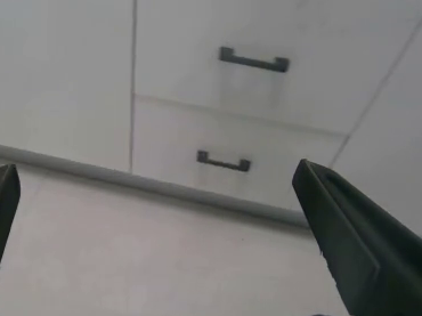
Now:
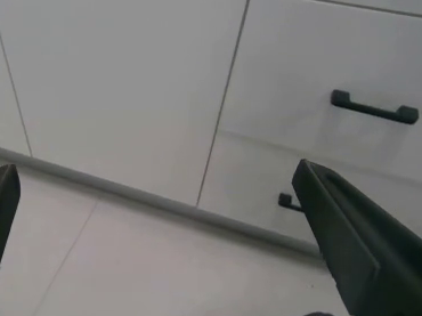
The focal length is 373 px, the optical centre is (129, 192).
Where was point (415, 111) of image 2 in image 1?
[286, 60]
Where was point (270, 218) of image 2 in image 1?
[195, 176]
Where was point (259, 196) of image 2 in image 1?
[182, 156]
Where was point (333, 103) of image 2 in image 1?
[221, 58]
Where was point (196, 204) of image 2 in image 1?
[130, 170]
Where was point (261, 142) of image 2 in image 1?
[171, 102]
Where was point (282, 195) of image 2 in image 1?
[199, 152]
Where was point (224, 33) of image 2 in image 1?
[120, 2]
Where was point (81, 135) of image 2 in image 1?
[16, 112]
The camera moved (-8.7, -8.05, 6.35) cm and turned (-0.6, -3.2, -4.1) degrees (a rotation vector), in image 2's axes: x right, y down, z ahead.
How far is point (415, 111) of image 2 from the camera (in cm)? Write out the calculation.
Match in image 1: (286, 60)
Lens distortion: too large to triangulate
Depth ~ 46.6 cm
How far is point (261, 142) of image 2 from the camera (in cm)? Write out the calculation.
Match in image 1: (171, 102)
Lens distortion: small
With the camera's turn undone = (171, 102) rotated by (0.6, 3.2, 4.1) degrees = (199, 101)
Parallax in x = 199 - 261 = -62 px
Pixels from centre = 199 - 129 = 70 px
Depth = (focal length * move right - pixels from centre * move ahead) / parallax = (373 * (-8.7) - 70 * 6.35) / (-62) = (-3245.1 - 444.5) / (-62) = -3689.6 / (-62) = 59.5 cm
